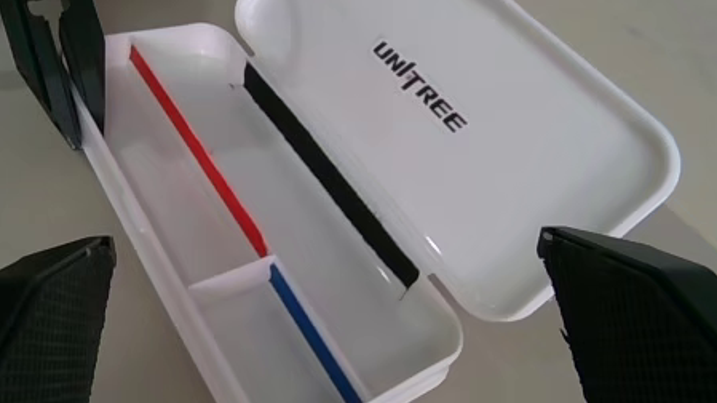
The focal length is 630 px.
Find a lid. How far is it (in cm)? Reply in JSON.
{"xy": [476, 135], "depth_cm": 24.1}
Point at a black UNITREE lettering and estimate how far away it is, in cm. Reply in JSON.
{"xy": [412, 82], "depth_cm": 25.9}
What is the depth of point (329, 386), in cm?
22.6
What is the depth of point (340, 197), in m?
0.27
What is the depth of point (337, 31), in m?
0.28
